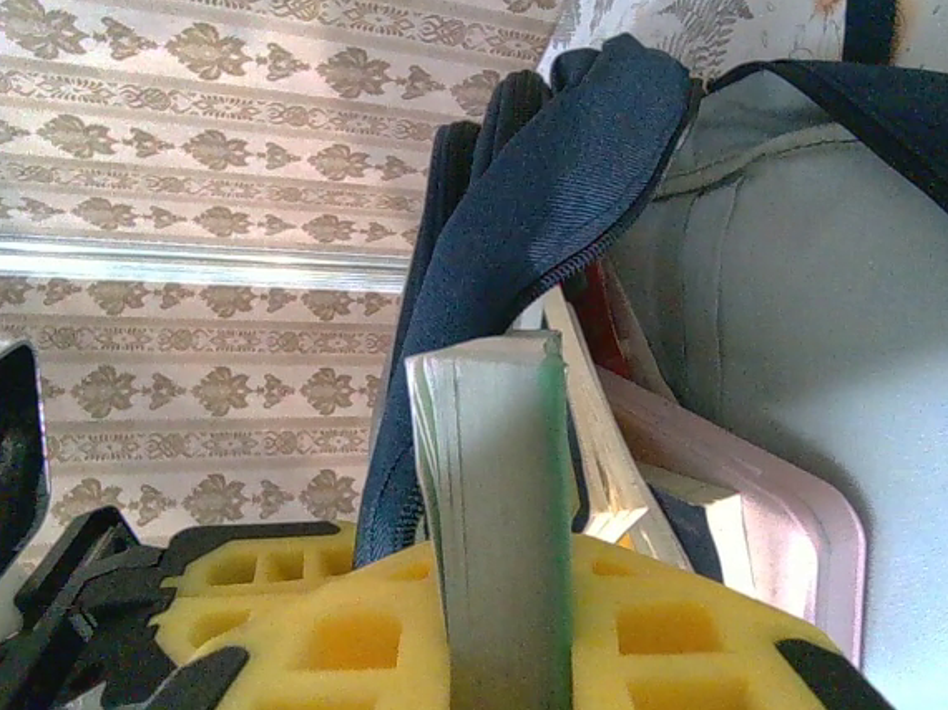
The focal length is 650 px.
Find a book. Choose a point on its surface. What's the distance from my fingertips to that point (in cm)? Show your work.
Where the fingertips would meet: at (509, 568), depth ≈ 9.3 cm
Book: at (487, 395), depth ≈ 6.3 cm
Ahead = object depth − fingertip depth = 6.3 − 9.3 = -3.0 cm
Right of the fingertips ≈ -0.3 cm
Down from the fingertips ≈ -2.8 cm
Straight-line distance = √(ahead² + right² + down²) = √((-3.0)² + (-0.3)² + (-2.8)²) = 4.1 cm
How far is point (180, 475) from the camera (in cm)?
78.1
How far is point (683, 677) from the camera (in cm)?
5.9
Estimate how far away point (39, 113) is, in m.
0.642
